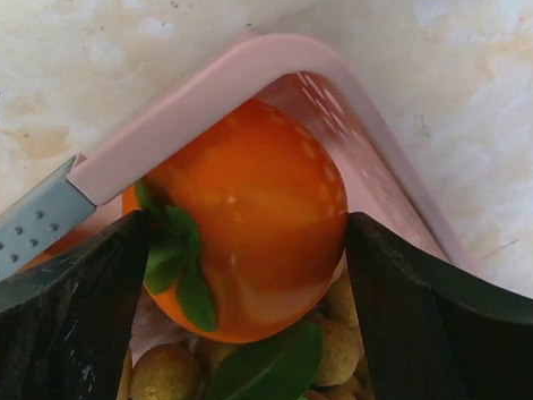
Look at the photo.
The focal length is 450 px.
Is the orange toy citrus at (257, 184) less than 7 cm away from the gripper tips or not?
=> yes
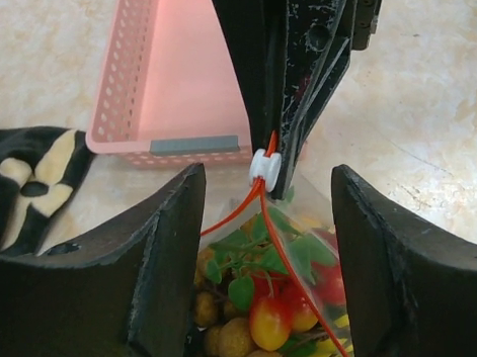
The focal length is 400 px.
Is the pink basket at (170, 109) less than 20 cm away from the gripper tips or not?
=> no
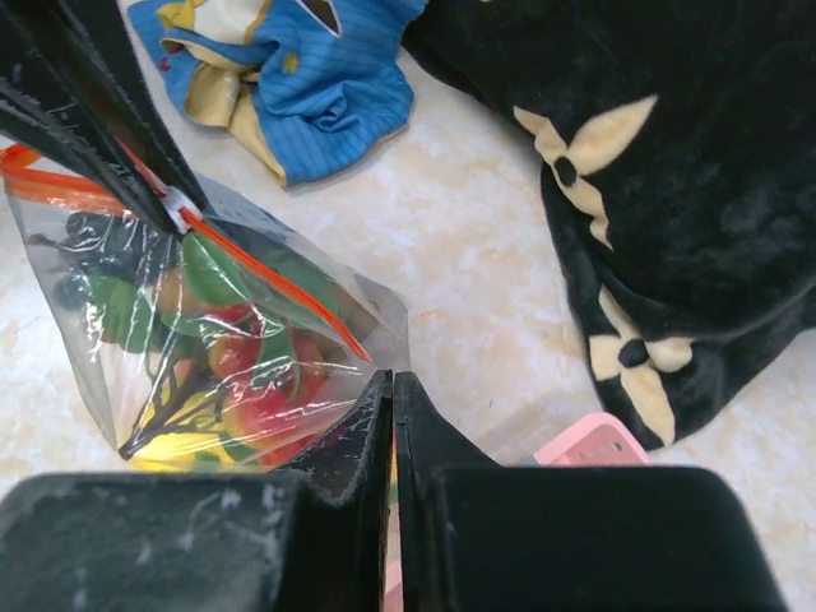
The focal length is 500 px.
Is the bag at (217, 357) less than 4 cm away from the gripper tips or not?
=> no
